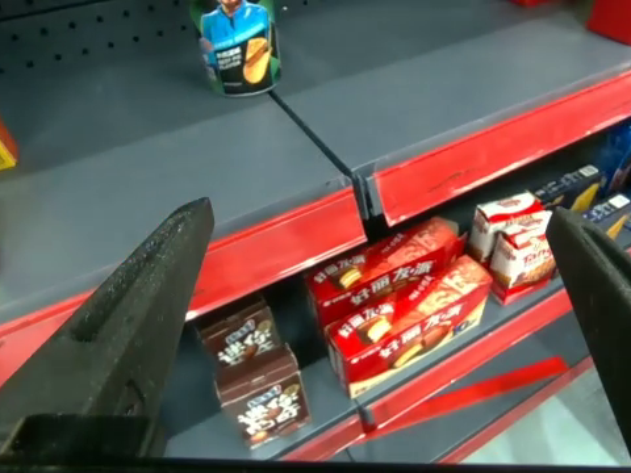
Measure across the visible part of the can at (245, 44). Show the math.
Actual size ≈ 6.2 cm
Endpoints: (201, 49), (277, 42)
Size in the image = √((277 - 201)² + (49 - 42)²) = 76 px
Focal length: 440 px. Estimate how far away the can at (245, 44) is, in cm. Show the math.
Distance from the camera = focal length × actual size / size in the image = 440 × 6.2 / 76 = 35.9 cm
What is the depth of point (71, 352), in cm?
7.7
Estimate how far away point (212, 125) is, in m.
0.36
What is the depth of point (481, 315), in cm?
68.1
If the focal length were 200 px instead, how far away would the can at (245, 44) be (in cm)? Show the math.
Distance from the camera = focal length × actual size / size in the image = 200 × 6.2 / 76 = 16.3 cm
